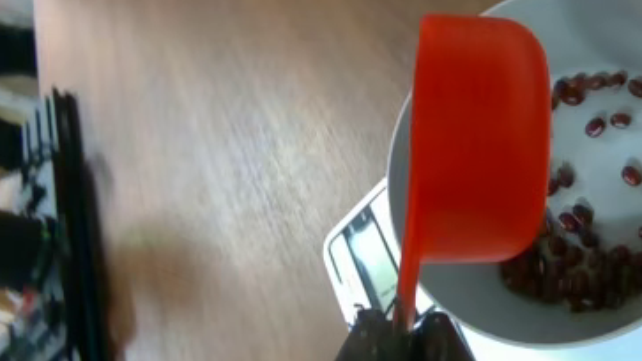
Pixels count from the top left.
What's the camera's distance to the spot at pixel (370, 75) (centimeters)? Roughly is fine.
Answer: Estimated at 36 centimeters.
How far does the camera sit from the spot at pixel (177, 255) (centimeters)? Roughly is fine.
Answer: It's about 45 centimeters away.
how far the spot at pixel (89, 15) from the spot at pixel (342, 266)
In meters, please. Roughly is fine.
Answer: I get 0.53 meters.
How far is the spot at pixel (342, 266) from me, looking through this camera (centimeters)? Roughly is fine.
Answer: Roughly 31 centimeters.
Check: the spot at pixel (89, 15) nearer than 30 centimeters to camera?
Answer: no
